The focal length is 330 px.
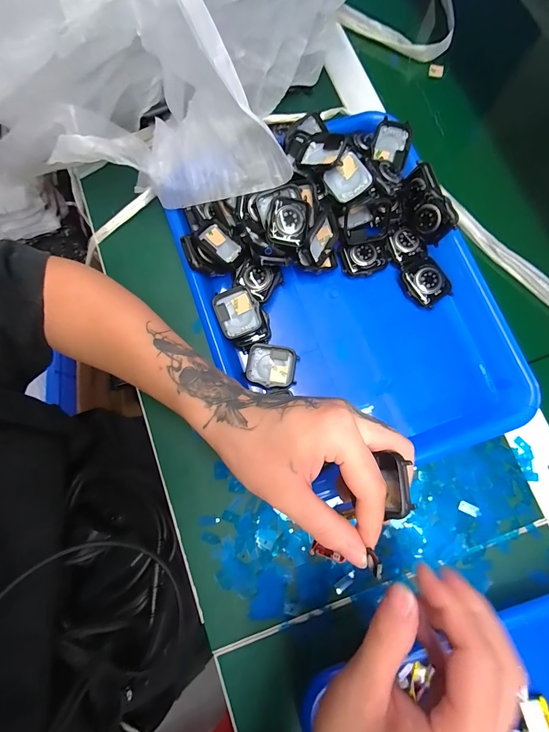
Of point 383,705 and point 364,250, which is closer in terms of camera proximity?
point 383,705

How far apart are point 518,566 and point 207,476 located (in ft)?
0.893

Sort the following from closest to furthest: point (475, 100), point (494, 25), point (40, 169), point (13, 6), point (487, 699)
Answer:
point (487, 699)
point (13, 6)
point (40, 169)
point (494, 25)
point (475, 100)

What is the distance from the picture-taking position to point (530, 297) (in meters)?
0.328

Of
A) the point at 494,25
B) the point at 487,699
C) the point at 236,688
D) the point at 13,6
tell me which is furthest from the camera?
the point at 494,25

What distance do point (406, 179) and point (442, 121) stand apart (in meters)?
2.127

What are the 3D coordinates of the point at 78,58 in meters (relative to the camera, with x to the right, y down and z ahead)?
(-0.140, -0.220, 0.238)

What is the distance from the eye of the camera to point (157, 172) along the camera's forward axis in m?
0.289

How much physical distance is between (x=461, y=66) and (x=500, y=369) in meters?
2.098

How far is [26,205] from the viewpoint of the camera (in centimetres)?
79.9

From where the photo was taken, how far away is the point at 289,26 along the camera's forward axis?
293 millimetres

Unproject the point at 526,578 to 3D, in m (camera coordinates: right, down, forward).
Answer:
(0.210, 0.177, 0.276)

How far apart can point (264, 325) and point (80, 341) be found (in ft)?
0.503

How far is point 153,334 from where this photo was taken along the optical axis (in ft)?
0.800

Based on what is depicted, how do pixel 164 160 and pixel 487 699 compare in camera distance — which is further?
pixel 164 160

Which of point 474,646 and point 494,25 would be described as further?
point 494,25

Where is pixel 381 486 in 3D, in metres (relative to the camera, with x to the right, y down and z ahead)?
(0.058, 0.066, 0.181)

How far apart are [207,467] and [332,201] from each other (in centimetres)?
27.0

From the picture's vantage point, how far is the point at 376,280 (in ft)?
1.057

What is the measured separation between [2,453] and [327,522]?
0.270 metres

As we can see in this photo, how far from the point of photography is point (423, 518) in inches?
11.28

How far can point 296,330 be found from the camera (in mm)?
317

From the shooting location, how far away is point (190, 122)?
1.003ft
